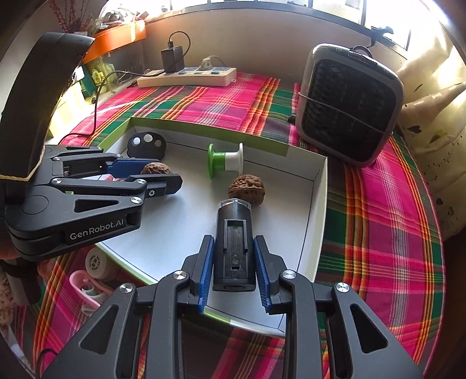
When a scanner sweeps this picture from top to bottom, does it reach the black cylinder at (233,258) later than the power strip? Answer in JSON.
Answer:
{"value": "yes"}
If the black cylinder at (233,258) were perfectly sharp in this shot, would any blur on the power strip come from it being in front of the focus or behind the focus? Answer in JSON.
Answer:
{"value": "behind the focus"}
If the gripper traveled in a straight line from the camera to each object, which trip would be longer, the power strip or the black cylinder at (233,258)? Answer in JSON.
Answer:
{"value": "the power strip"}
